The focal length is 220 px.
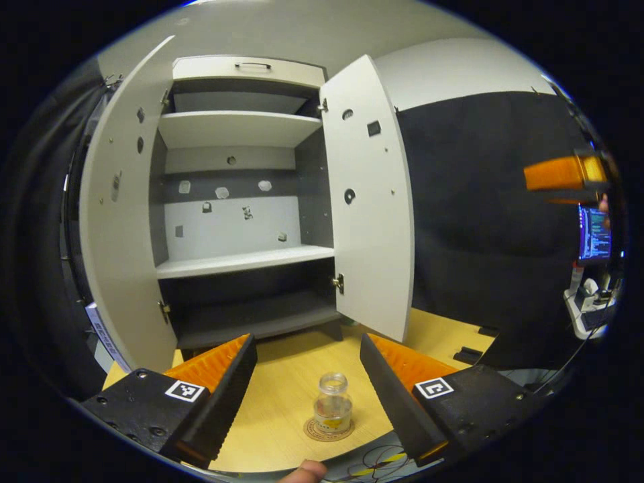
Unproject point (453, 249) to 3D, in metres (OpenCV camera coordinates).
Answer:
(0.712, 0.048, 1.007)

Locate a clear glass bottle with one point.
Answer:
(333, 404)

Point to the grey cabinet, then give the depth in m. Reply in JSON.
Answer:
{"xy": [241, 202], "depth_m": 0.703}

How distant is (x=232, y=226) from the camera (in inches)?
27.37

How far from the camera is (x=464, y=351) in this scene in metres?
0.41

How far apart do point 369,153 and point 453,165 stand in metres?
0.98

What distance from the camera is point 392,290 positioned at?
15.87 inches

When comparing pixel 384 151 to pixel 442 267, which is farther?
pixel 442 267

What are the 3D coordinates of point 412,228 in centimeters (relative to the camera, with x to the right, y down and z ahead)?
(16.0, -2.6, 35.6)

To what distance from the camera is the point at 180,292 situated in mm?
606

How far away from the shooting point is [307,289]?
78.7 centimetres

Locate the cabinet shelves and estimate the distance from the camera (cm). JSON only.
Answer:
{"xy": [243, 261], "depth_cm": 49.0}

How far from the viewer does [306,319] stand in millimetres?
550

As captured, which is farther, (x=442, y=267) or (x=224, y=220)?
(x=442, y=267)

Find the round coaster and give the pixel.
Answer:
(314,431)

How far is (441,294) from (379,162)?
40.36 inches

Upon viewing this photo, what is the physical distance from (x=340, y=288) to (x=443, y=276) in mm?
814

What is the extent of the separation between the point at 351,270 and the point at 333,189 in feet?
0.79

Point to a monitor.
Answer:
(594, 234)

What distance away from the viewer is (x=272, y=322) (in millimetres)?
537

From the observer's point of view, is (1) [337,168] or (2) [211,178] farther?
(2) [211,178]

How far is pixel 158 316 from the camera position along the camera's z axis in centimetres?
30.7
